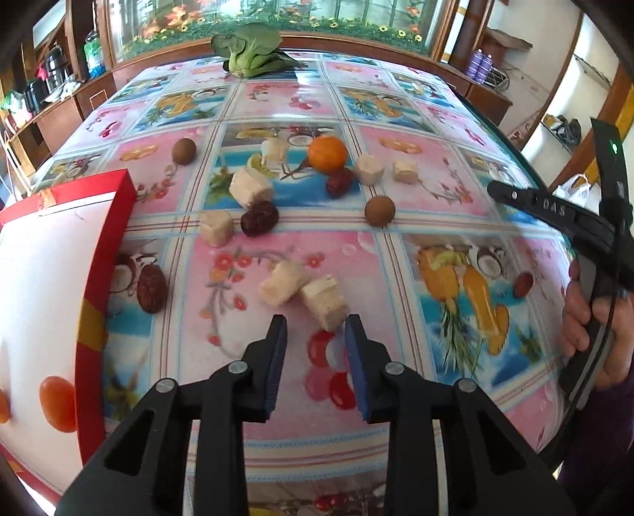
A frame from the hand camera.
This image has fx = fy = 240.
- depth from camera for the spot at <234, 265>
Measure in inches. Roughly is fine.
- 6 inches.
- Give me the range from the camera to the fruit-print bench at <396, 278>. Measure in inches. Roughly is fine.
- 6 inches.
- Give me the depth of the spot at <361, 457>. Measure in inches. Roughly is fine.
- 4 inches.
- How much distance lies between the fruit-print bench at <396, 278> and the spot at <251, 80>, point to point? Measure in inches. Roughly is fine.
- 15 inches.
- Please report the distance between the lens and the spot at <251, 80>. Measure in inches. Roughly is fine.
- 12 inches.
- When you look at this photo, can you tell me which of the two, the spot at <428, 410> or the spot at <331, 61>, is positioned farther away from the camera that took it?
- The spot at <331, 61>.
